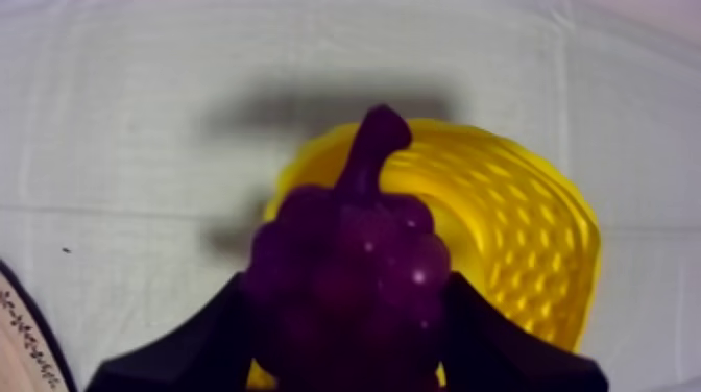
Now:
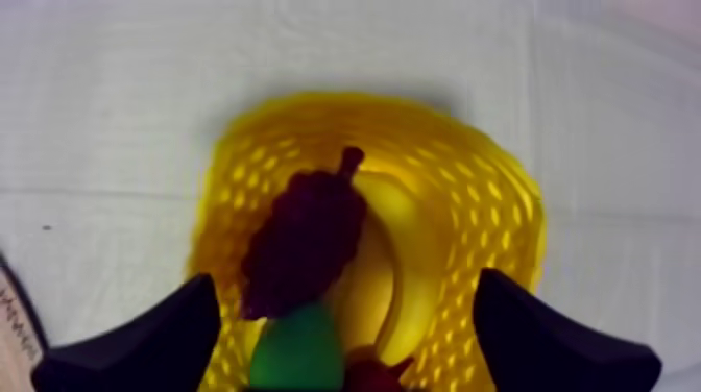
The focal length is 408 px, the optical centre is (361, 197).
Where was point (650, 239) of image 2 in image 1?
[680, 246]
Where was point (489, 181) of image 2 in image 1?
[543, 205]
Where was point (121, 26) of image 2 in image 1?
[137, 35]
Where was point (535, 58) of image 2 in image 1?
[570, 67]
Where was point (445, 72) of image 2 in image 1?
[484, 82]
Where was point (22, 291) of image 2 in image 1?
[40, 318]
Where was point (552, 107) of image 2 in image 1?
[588, 117]
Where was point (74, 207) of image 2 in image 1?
[93, 230]
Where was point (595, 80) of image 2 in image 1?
[627, 88]
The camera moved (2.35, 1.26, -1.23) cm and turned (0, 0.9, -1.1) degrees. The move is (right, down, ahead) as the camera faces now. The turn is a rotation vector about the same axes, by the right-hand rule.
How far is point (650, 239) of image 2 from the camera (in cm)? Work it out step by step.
Match in image 1: (680, 246)
Lens distortion: too large to triangulate
Estimated depth ≈ 32.0 cm
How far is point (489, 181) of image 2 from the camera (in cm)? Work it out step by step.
Match in image 1: (543, 205)
Lens distortion: too large to triangulate
Estimated depth ≈ 22.0 cm
